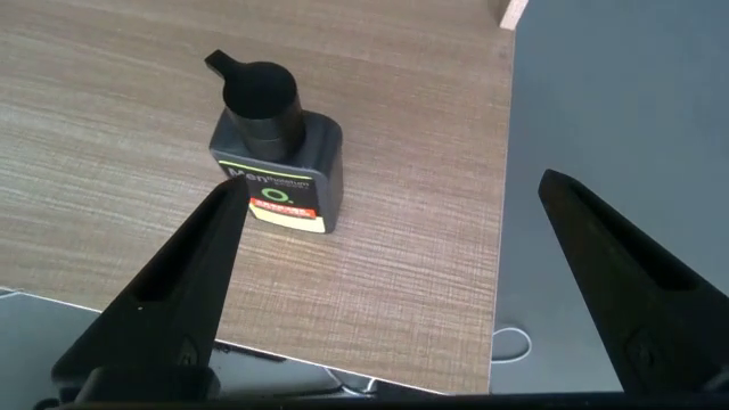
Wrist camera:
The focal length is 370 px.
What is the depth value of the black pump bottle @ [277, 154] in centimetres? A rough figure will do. 18 centimetres.
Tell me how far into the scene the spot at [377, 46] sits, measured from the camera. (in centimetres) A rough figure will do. 33 centimetres.
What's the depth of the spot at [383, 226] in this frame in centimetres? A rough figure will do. 28 centimetres.
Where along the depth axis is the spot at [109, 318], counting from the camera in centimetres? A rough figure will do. 7 centimetres.
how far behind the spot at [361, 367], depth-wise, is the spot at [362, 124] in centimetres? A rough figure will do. 6 centimetres.
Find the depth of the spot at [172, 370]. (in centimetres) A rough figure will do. 6 centimetres.
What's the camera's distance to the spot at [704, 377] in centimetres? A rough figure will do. 6 centimetres.
